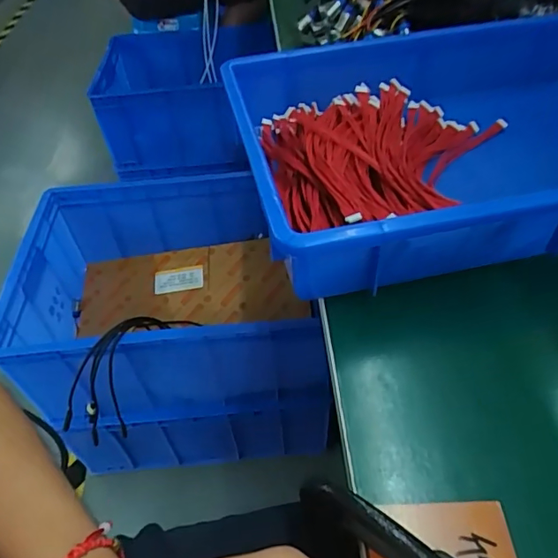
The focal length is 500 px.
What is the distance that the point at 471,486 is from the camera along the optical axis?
0.965 ft

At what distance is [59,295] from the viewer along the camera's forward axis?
3.105ft

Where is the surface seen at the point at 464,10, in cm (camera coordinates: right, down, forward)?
(24.1, -34.9, 64.6)

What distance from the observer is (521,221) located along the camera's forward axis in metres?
0.366

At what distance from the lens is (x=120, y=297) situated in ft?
3.308

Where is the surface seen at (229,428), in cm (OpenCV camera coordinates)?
(-9.2, 28.0, 93.2)

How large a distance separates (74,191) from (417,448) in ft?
2.878

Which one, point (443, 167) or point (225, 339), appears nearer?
point (443, 167)

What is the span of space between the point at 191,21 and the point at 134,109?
1.474 ft

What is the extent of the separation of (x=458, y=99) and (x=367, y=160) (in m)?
0.221

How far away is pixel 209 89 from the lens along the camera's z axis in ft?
4.274

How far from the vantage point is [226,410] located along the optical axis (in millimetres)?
877

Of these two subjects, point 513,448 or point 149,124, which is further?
point 149,124

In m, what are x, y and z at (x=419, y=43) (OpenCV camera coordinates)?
(0.149, -0.249, 0.527)

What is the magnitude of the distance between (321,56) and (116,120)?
1.022 metres

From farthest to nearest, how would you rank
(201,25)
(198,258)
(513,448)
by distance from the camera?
(201,25), (198,258), (513,448)

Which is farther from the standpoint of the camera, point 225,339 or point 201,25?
point 201,25

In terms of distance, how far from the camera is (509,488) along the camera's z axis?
12.06 inches

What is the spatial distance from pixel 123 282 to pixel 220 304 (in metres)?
0.225

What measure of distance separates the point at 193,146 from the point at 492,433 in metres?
1.234

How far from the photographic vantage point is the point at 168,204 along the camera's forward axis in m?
1.033

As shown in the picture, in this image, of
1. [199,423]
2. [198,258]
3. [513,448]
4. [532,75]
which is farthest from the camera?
[198,258]

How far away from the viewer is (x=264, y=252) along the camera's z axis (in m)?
1.030
